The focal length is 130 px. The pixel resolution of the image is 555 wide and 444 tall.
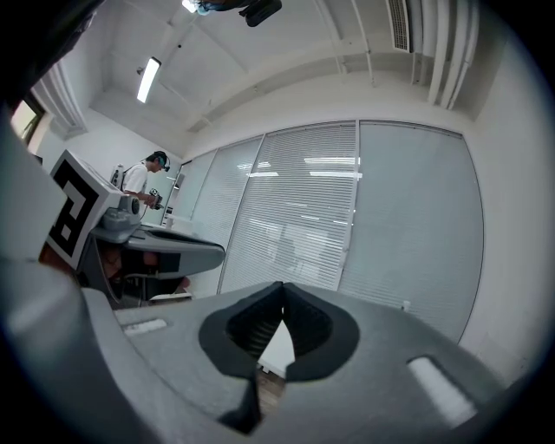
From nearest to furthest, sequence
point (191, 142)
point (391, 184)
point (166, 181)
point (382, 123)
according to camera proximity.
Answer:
point (391, 184)
point (382, 123)
point (166, 181)
point (191, 142)

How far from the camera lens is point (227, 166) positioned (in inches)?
71.04

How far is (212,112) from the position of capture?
2592mm

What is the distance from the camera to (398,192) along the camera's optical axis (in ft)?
2.43

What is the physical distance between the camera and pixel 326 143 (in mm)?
1131

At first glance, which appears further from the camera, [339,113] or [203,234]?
[203,234]

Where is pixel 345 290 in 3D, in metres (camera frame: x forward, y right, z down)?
(0.754, 0.446, 0.484)

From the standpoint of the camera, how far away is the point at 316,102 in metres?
1.33

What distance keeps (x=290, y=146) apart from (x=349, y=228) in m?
1.04

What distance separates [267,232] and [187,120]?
13.896ft

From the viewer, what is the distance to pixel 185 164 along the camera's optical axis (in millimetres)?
3154

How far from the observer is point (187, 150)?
3.35m

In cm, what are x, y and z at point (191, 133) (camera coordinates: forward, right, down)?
(339.4, -286.9, -278.0)

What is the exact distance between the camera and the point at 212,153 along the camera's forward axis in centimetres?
225.4

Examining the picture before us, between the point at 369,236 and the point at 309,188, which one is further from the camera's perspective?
the point at 309,188

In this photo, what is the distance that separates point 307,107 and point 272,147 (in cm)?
75.2

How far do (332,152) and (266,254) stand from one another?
1095 mm
